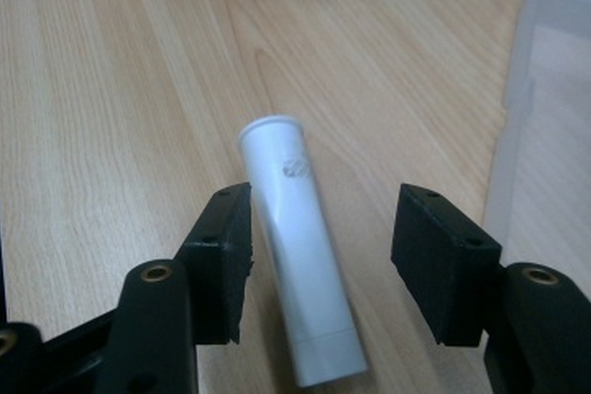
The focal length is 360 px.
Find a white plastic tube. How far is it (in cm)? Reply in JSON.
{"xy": [324, 339], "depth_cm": 10.5}
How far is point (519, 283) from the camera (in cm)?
6.4
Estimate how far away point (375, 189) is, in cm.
14.9
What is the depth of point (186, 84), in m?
0.170
